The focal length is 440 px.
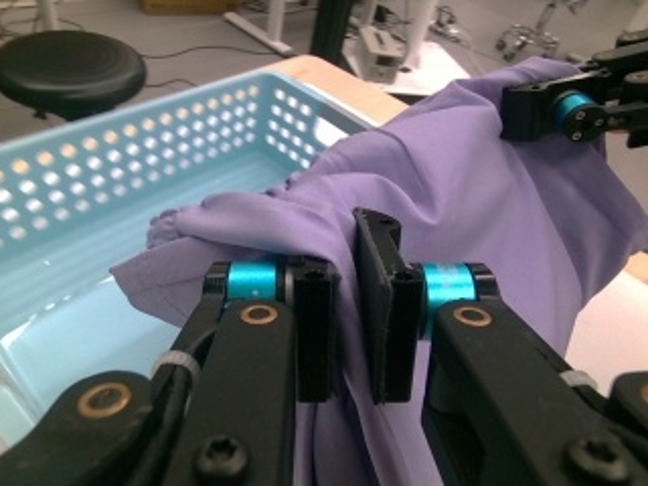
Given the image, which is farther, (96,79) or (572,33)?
(572,33)

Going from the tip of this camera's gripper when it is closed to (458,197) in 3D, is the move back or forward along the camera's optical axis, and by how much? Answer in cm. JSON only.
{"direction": "forward", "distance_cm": 5.9}

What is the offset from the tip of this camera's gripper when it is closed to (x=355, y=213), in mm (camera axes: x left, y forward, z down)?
(-4, 4, -10)

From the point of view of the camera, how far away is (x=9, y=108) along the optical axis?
4.739ft

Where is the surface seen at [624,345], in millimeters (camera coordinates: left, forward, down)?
(-244, 367, 83)

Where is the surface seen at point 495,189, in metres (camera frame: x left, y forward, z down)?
(-0.071, 0.185, -0.022)

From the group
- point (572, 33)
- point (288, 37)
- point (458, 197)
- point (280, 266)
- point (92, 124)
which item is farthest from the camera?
point (572, 33)

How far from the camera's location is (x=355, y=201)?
0.412 feet

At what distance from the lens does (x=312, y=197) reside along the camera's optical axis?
0.372 feet

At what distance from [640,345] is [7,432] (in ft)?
1.42

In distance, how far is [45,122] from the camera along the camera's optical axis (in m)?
1.43

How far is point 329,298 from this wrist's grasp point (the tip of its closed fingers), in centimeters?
2.6

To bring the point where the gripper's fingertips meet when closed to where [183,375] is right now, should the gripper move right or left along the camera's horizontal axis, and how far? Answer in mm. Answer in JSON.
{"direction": "left", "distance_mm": 26}

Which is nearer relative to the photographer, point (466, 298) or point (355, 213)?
point (466, 298)

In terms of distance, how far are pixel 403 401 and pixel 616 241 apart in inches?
6.44

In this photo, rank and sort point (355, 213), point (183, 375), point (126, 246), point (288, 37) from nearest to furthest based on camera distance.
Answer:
point (183, 375) → point (355, 213) → point (126, 246) → point (288, 37)

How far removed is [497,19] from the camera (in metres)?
3.16

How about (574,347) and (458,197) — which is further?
(574,347)

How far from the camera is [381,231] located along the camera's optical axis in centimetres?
10.2

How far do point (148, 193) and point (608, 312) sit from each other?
0.40 meters

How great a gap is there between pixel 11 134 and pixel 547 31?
306.7 centimetres

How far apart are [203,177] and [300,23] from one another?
2336 mm

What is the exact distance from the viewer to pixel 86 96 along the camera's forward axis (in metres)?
0.88

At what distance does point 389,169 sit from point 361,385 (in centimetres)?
8.4

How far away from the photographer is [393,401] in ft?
0.29

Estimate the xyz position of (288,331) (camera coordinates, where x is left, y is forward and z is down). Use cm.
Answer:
(0.6, 7.0, 1.4)

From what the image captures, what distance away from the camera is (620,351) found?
0.36m
